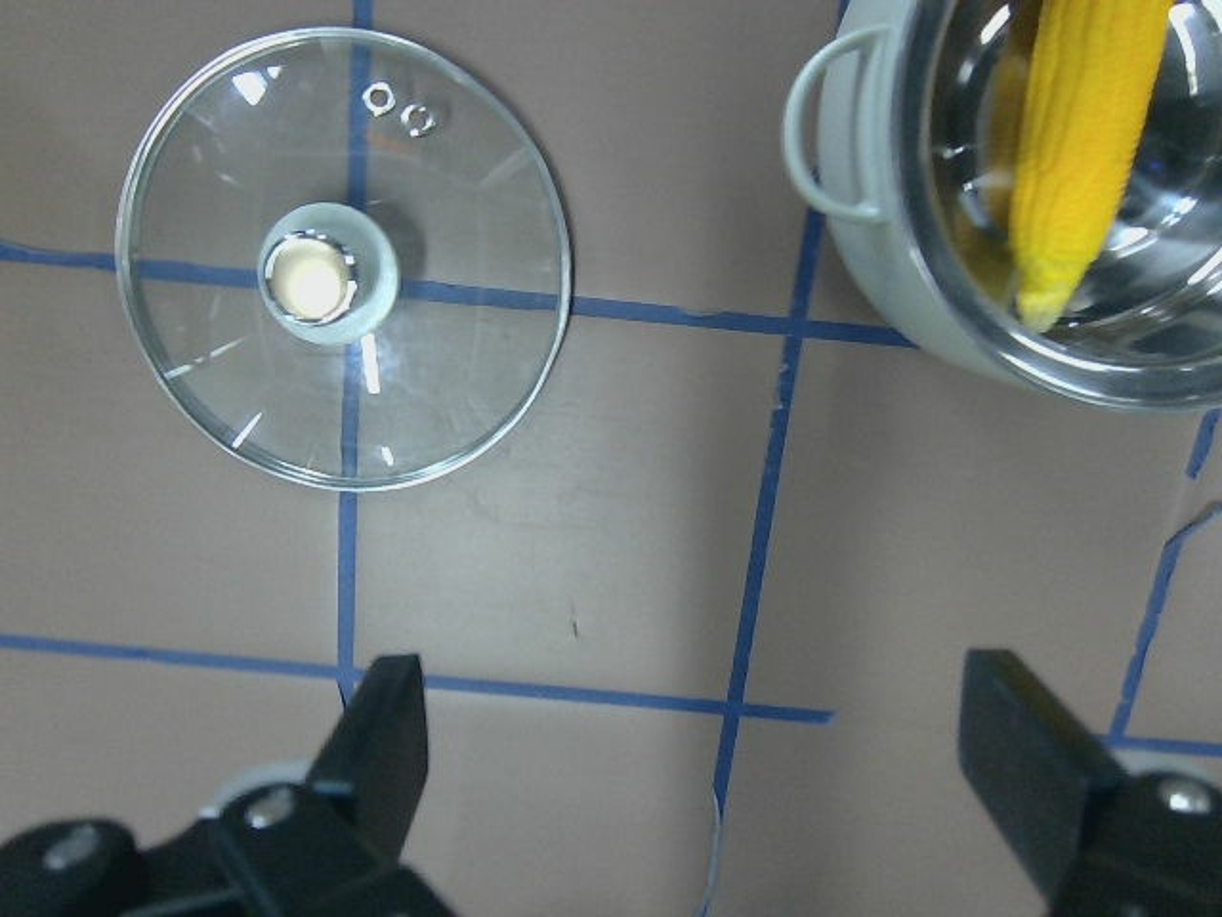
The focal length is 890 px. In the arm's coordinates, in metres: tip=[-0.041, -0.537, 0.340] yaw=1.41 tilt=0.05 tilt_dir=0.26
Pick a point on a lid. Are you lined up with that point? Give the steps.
Lid: at (442, 342)
Where the gripper would land: (647, 368)
Error right in the image ≈ -0.113 m
Error up in the image ≈ 0.016 m
Image right, in the arm's axes = (cos(yaw), sin(yaw)) = (cos(1.41), sin(1.41)) = (0.160, 0.987)
Image up, in the arm's axes = (-sin(yaw), cos(yaw)) = (-0.987, 0.160)
Move = error right · image right + error up · image up = -0.113 · (0.160, 0.987) + 0.016 · (-0.987, 0.160) = (-0.034, -0.109) m
Target = tip + move = (-0.041, -0.537) + (-0.034, -0.109) = (-0.075, -0.646) m
Length of the move = √((-0.034)² + (-0.109)²) = 0.114 m
Lined up (within 0.02 m)? 0.114 ≥ 0.02, so no
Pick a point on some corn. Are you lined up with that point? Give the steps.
Corn: at (1077, 153)
Where the gripper would land: (647, 368)
Error right in the image ≈ 0.179 m
Error up in the image ≈ 0.103 m
Image right, in the arm's axes = (cos(yaw), sin(yaw)) = (cos(1.41), sin(1.41)) = (0.160, 0.987)
Image up, in the arm's axes = (-sin(yaw), cos(yaw)) = (-0.987, 0.160)
Move = error right · image right + error up · image up = 0.179 · (0.160, 0.987) + 0.103 · (-0.987, 0.160) = (-0.073, 0.193) m
Target = tip + move = (-0.041, -0.537) + (-0.073, 0.193) = (-0.114, -0.344) m
Length of the move = √((-0.073)² + 0.193²) = 0.206 m
Lined up (within 0.02 m)? 0.206 ≥ 0.02, so no
